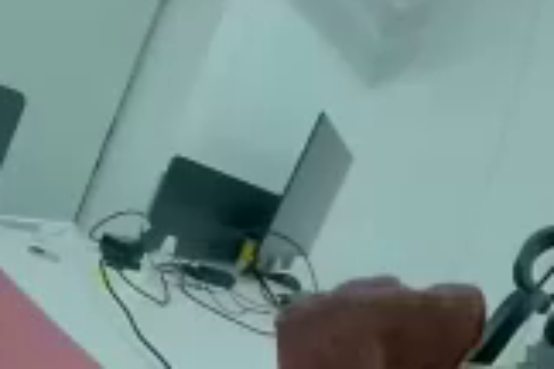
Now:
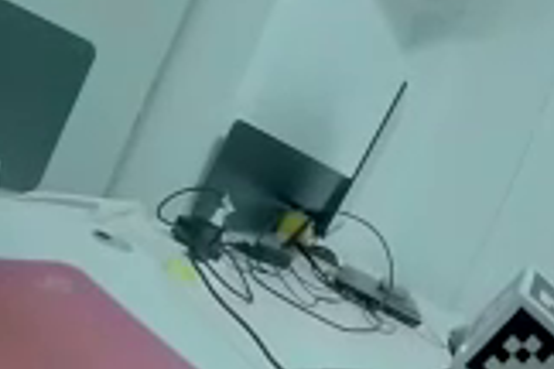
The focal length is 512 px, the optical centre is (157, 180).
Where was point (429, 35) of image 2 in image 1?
[393, 69]
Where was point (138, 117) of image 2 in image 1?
[99, 161]
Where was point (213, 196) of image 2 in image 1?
[147, 221]
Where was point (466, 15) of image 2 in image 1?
[427, 48]
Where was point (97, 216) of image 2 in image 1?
[37, 235]
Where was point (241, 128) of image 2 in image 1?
[180, 162]
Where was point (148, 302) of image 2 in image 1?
[60, 301]
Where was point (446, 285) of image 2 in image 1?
hidden
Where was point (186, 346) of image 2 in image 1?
[71, 320]
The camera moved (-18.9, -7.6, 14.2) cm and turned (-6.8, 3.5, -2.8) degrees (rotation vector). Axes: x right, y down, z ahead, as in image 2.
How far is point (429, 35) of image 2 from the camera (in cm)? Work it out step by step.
Same point in image 1: (393, 69)
Lens distortion: too large to triangulate
Depth ≈ 186.8 cm
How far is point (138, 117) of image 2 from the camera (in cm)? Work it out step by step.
Same point in image 1: (99, 161)
Lens distortion: small
With the camera's turn undone = (99, 161) rotated by (6.8, -3.5, 2.8) degrees = (69, 95)
Shift in x = 69 - 138 = -69 px
Pixels from centre = 69 - 157 = -88 px
Depth = (focal length × move right - pixels from centre × move ahead) / shift = (512 × (-18.9) - (-88) × 14.2) / (-69) = (-9676.8 - (-1249.6)) / (-69) = -8427.2 / (-69) = 122.1 cm
